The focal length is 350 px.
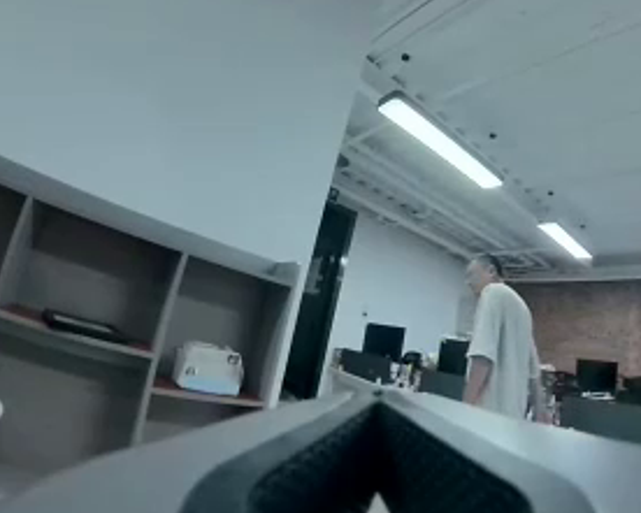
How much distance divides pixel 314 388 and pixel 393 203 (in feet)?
7.138

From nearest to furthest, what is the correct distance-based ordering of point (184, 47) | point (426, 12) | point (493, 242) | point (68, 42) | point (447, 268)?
point (68, 42), point (184, 47), point (426, 12), point (493, 242), point (447, 268)

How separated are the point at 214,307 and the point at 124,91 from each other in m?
0.532

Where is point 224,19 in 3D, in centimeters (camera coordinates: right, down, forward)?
(-27.5, -62.7, 82.0)

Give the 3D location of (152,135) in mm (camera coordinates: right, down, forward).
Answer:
(-384, -265, 738)

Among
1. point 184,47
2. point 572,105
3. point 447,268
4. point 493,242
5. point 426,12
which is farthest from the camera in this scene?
point 447,268

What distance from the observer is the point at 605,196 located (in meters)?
2.580

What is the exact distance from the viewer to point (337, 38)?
1.024m

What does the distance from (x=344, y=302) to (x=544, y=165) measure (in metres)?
2.395

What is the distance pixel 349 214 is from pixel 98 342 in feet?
11.580

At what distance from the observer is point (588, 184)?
2506 millimetres

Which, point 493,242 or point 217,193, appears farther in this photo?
point 493,242

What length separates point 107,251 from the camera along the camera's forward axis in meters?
0.694

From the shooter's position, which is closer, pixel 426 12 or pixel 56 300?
pixel 56 300

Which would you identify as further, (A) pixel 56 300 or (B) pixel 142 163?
(B) pixel 142 163

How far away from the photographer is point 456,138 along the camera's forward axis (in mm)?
1923

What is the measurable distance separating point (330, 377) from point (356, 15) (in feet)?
10.581

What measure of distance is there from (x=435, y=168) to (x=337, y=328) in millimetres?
1926

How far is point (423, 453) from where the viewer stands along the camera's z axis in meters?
0.085

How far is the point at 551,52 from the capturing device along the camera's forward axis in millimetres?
1450

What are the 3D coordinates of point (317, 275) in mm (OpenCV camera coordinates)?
(-43, 216, 4058)

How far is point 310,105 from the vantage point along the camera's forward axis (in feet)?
3.166

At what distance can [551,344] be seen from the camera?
4.015 meters
